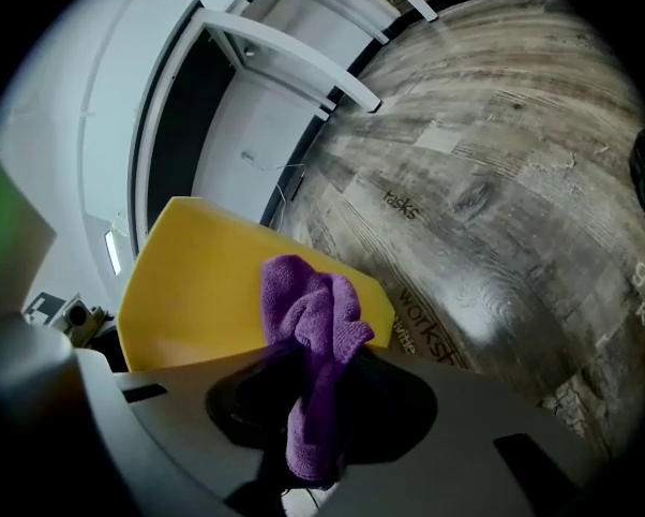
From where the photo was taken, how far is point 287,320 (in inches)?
4.23

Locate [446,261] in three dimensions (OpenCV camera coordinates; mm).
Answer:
(169, 3, 190)

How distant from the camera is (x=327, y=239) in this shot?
0.480 metres

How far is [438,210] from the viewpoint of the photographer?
0.215 meters

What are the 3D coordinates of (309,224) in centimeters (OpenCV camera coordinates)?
(-5.3, -13.4, 63.7)

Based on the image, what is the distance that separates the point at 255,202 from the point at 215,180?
1.197 feet

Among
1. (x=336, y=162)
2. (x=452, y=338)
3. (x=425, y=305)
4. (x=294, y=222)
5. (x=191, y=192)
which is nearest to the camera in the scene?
(x=452, y=338)

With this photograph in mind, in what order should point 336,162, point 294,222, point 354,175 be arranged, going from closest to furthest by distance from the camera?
point 354,175 < point 336,162 < point 294,222

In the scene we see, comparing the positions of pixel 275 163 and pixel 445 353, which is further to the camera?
pixel 275 163

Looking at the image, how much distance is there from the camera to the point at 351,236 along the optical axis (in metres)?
0.383

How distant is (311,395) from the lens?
8.5 cm

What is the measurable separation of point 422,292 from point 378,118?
0.562 meters

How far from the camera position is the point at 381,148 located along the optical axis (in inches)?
14.86

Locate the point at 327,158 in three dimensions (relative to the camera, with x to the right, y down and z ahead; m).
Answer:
(0.022, -0.474, 0.701)

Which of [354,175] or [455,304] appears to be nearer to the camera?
[455,304]

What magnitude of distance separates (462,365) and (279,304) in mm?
216

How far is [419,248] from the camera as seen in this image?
0.231m

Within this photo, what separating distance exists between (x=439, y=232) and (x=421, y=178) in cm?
11.8

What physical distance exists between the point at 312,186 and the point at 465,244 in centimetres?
71.1

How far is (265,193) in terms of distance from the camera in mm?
1261

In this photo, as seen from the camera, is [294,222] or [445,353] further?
[294,222]

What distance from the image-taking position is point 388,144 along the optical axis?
35.7 centimetres

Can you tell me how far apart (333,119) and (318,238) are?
0.882m
